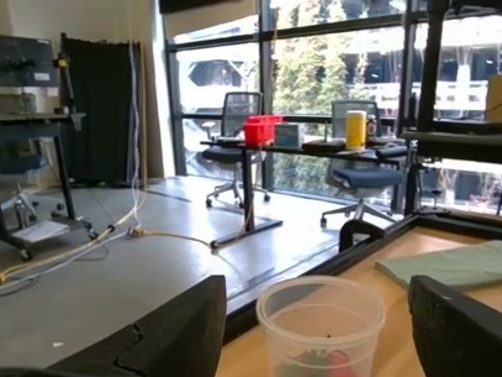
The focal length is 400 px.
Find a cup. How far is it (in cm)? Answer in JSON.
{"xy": [320, 344], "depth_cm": 28.7}
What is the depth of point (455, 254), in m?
0.644
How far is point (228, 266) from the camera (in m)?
2.639
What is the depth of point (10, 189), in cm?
359.5
